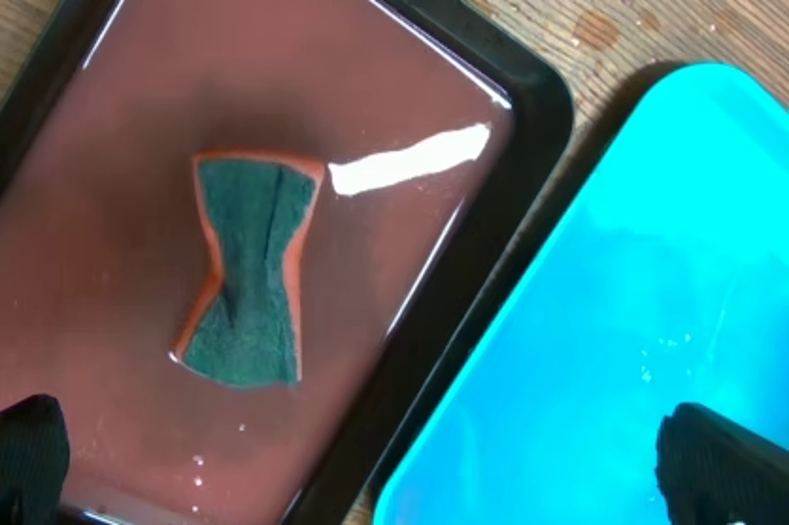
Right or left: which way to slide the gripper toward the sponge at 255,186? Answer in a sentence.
Relative to the gripper, the sponge at 255,186 is on the left.
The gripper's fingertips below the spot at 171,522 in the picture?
No.
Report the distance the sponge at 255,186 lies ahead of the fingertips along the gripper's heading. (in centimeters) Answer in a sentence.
Ignoring sideways offset, the sponge at 255,186 is ahead of the fingertips along the gripper's axis by 14.4 centimeters.
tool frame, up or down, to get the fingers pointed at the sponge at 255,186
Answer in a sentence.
To aim directly at the sponge at 255,186, the end effector must shift, in its own frame, down.
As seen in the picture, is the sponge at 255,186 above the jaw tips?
Yes.
